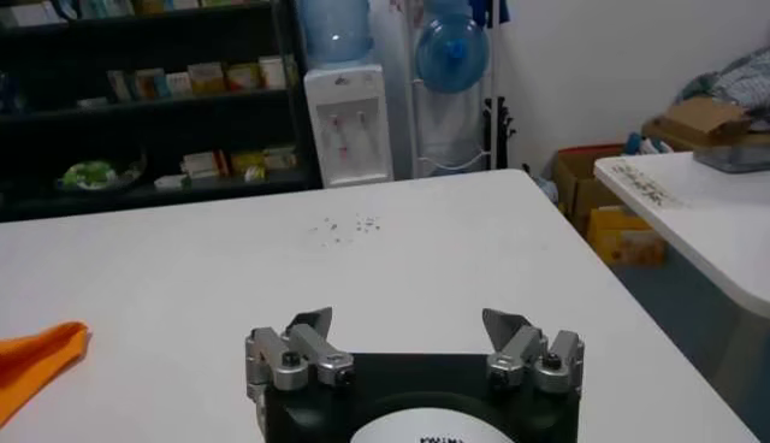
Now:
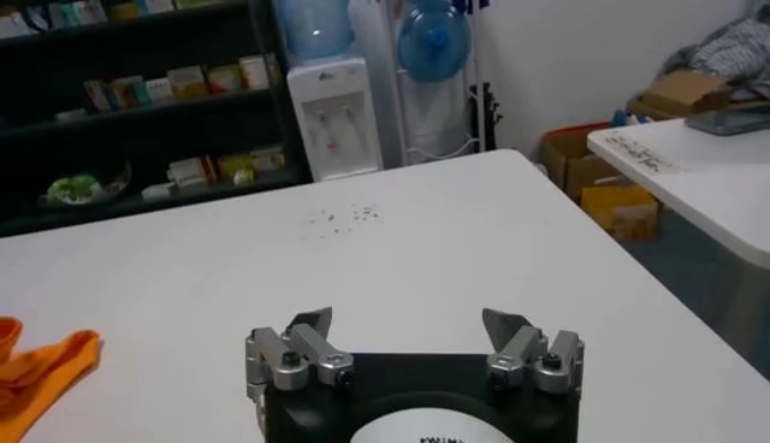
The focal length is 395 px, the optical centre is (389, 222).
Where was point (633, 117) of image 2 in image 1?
[648, 141]
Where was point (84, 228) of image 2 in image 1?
[95, 217]
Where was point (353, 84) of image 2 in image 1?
[368, 91]
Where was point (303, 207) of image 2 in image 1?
[308, 214]
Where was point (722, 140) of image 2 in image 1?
[731, 178]
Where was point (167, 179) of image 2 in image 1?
[180, 171]
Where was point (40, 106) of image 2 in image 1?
[63, 92]
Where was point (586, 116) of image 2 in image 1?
[600, 136]
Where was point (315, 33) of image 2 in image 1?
[335, 37]
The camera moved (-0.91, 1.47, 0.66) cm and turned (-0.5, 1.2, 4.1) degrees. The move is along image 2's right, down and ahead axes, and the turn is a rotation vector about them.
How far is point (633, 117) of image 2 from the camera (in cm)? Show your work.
Same point in image 1: (648, 141)
Lens distortion: small
Without the rotation = (648, 141) rotated by (0.5, -1.2, -4.1) degrees = (630, 121)
Disparity in y = 121 - 117 = 4 px, too small to triangulate
Estimated depth ≈ 171.0 cm
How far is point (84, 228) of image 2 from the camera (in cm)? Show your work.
Same point in image 1: (95, 217)
Lens distortion: small
Without the rotation = (95, 217) rotated by (0.5, -1.2, -4.1) degrees = (82, 235)
Disparity in y = 235 - 228 = 7 px, too small to triangulate
Estimated depth ≈ 72.8 cm
